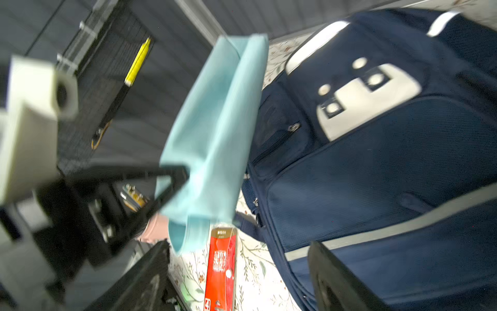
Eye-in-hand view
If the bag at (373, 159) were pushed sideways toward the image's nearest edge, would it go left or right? right
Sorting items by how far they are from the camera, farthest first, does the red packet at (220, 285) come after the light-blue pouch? no
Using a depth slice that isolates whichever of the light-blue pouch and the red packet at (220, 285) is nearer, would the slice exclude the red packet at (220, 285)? yes
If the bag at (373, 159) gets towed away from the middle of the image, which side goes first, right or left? right
